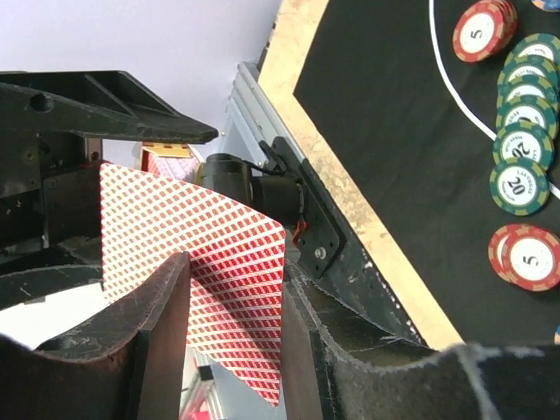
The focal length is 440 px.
forward TCP travel left to the red diamond-backed playing card seen at (166, 216): 19 millimeters
side shift to align with the red diamond-backed playing card seen at (166, 216): Left by 22 millimeters
